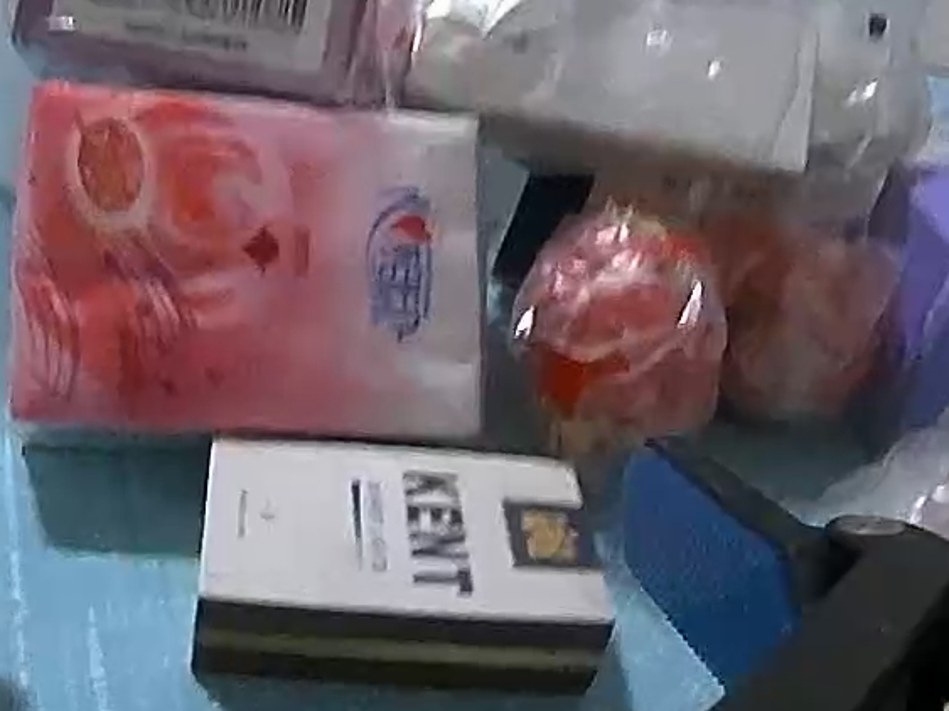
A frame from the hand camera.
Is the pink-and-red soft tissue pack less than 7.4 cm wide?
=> Yes.
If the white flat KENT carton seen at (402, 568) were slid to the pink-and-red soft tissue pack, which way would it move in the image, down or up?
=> Up.
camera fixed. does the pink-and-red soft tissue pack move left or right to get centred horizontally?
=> Right.
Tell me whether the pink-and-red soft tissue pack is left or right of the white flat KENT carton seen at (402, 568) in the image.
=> Left.
